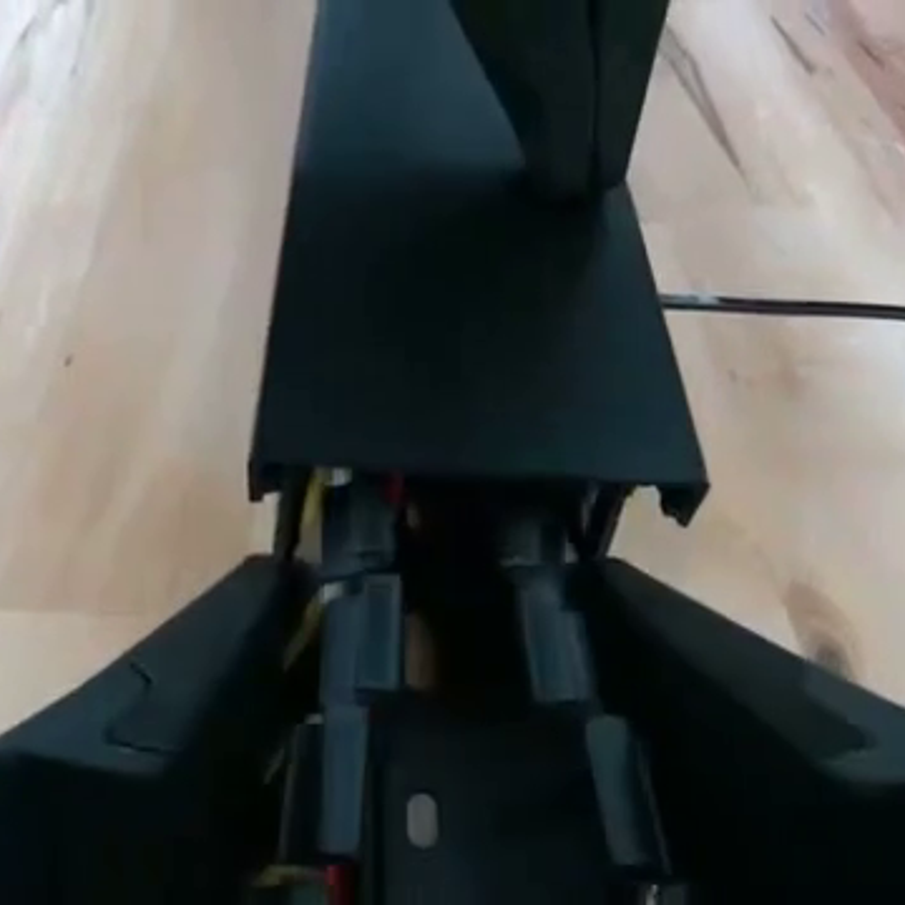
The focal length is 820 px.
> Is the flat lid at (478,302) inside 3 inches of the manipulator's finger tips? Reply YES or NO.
YES
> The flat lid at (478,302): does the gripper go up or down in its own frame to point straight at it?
up
